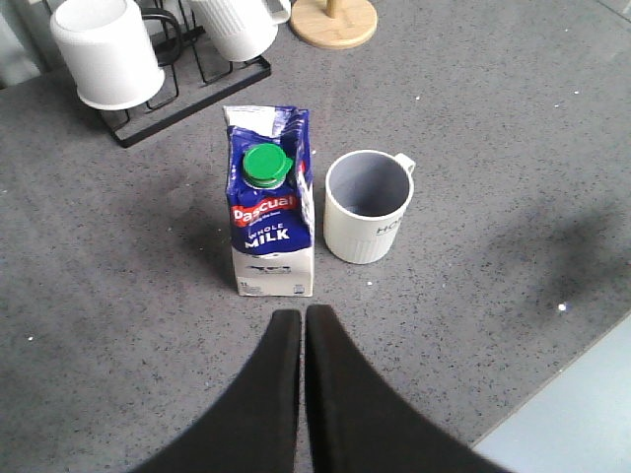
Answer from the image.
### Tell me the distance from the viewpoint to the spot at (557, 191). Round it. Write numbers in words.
Fifty-seven centimetres

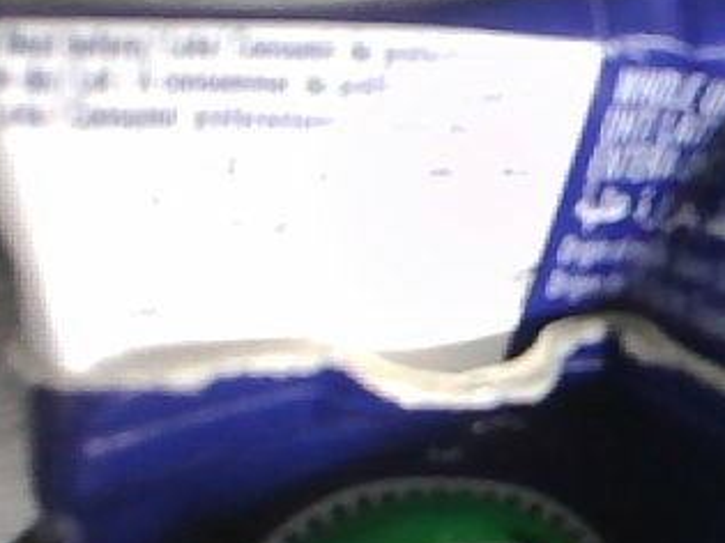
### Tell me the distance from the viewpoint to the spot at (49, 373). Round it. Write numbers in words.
Seven centimetres

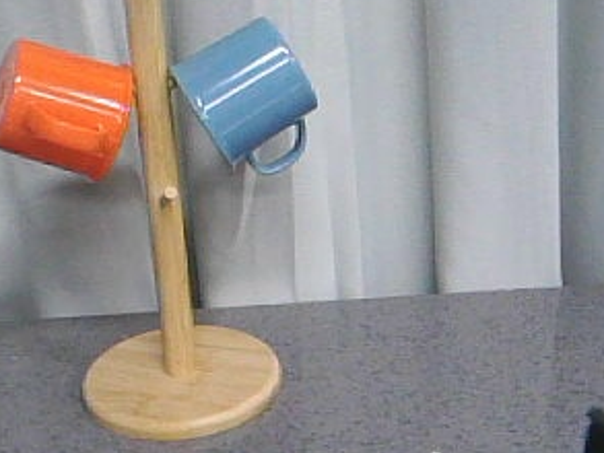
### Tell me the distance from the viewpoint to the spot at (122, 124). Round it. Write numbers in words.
Fifty-nine centimetres

